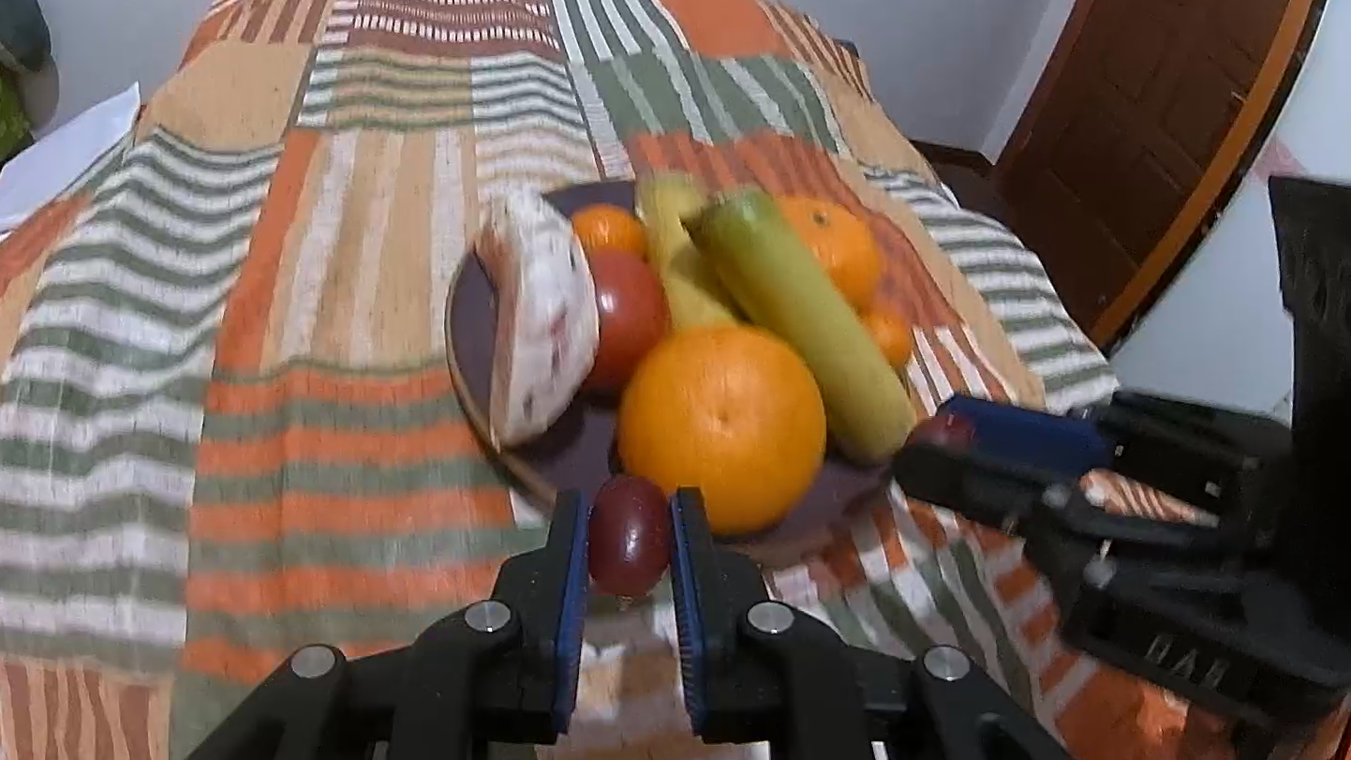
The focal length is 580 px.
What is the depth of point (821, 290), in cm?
19.3
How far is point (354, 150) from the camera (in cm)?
29.0
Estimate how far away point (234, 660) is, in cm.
12.2
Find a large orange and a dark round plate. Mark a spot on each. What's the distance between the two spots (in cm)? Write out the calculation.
Large orange: pixel (722, 409), depth ≈ 15.6 cm
Dark round plate: pixel (576, 452), depth ≈ 19.0 cm
Difference in the image plane ≈ 4.6 cm
Depth difference = 19.0 - 15.6 = 3.4 cm
Total distance = √(difference in the image plane² + depth difference²) = √(4.6² + 3.4²) = 5.7 cm
